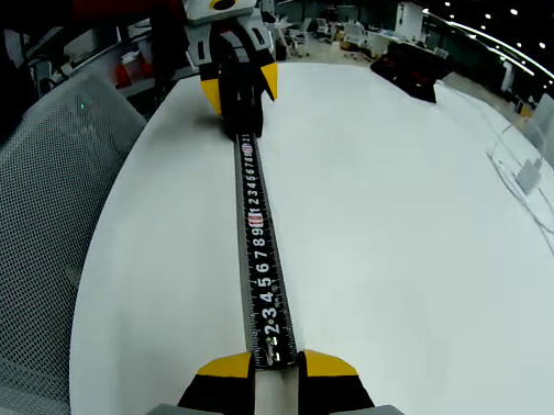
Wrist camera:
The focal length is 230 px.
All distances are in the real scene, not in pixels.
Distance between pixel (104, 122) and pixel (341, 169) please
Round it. 34 cm
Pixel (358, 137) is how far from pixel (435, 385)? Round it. 28 cm
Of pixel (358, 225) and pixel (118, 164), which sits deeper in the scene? Pixel (118, 164)
